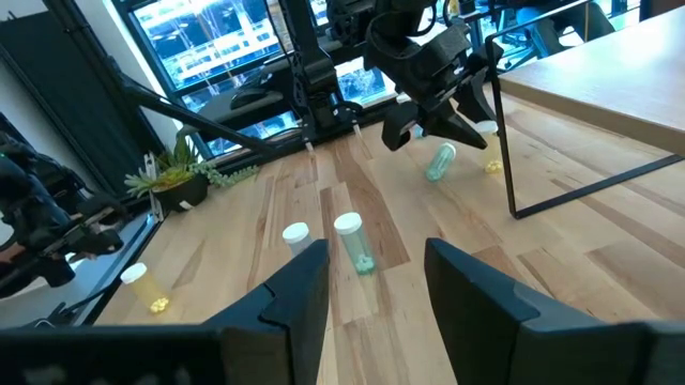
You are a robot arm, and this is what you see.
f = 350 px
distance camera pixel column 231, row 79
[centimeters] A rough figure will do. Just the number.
343
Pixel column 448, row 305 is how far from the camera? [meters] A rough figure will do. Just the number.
0.09
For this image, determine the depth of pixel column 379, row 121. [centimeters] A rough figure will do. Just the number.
75
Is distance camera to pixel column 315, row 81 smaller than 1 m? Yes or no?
yes
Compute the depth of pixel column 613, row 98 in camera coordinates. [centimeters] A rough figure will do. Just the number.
19
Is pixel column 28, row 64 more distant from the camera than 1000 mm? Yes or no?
yes
